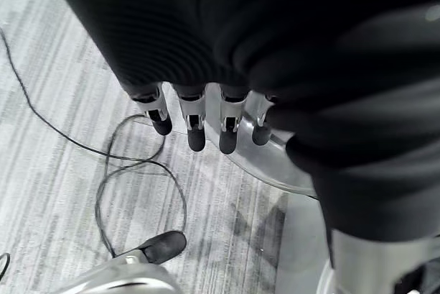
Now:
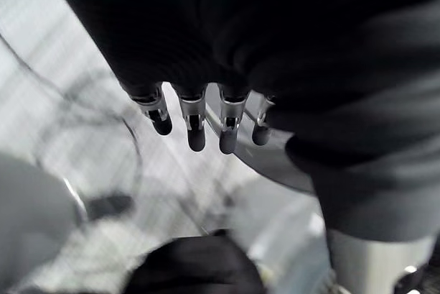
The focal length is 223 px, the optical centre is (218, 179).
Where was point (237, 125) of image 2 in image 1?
on the gripper
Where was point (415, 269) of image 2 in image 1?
on the gripper
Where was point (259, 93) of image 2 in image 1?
on the gripper
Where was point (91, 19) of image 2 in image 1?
on the gripper
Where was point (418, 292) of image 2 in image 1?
on the gripper
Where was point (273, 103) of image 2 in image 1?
on the gripper
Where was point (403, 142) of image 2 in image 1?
on the gripper
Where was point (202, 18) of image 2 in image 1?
on the gripper
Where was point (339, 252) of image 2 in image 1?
on the gripper
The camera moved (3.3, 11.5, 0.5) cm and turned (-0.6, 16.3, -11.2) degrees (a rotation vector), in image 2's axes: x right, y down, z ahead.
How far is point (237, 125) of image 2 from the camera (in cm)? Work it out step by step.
Same point in image 1: it moves with the camera, so can't triangulate
Depth ≈ 15.8 cm
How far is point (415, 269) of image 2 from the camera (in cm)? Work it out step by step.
Same point in image 1: it moves with the camera, so can't triangulate
Depth ≈ 6.2 cm
